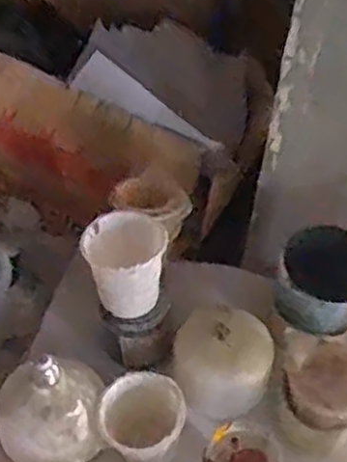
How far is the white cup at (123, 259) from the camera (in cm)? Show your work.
Endpoints: (123, 211), (123, 319)
Actual size ≈ 10.4 cm
Size in the image = 319 − 211 = 108 px
Focal length ≈ 710 px
Depth = focal length × actual size / size in the image = 710 × 10.4 / 108 = 68.4 cm
